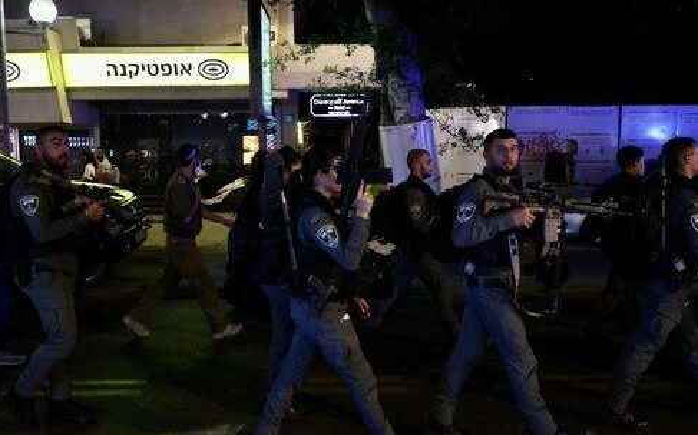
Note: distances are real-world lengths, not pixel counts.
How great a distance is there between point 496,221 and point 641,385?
8.29ft

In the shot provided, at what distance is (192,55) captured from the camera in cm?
1749

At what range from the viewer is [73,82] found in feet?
58.0

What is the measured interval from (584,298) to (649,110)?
26.5ft

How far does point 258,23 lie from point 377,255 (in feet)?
17.7

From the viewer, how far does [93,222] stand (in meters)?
5.06

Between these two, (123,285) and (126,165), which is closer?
(123,285)

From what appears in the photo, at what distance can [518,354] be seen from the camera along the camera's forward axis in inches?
177

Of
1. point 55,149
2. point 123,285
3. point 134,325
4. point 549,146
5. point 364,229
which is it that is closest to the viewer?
point 364,229

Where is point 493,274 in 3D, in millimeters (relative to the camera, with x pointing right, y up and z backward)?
(770, -301, -4485)

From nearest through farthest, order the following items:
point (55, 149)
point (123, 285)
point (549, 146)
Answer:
point (55, 149)
point (123, 285)
point (549, 146)

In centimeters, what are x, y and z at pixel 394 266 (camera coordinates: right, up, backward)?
(38, -41, -694)

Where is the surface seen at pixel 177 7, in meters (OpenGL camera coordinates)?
(-3.86, 4.72, -18.55)

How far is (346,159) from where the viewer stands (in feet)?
14.7

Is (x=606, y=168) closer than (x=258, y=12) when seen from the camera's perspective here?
No

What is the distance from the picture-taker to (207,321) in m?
8.23

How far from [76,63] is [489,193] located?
15.0 metres

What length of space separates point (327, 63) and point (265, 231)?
13760 mm

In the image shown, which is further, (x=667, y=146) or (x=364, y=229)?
(x=667, y=146)

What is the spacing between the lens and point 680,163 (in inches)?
202

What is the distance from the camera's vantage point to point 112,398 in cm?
579

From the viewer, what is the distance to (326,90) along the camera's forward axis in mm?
14295

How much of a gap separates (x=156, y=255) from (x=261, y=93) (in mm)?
3768
